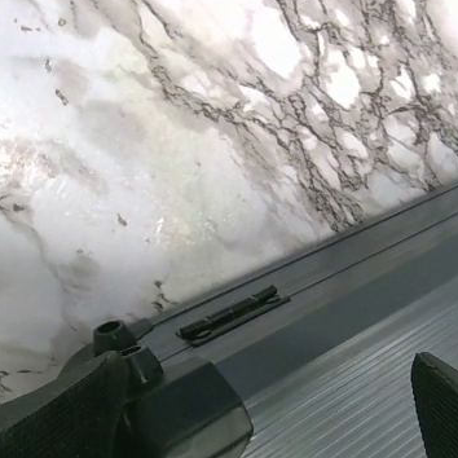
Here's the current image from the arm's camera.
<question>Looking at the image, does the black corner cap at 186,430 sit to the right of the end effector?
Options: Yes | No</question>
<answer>No</answer>
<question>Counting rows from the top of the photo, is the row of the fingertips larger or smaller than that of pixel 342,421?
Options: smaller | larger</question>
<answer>smaller</answer>
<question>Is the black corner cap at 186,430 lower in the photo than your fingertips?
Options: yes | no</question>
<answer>yes</answer>
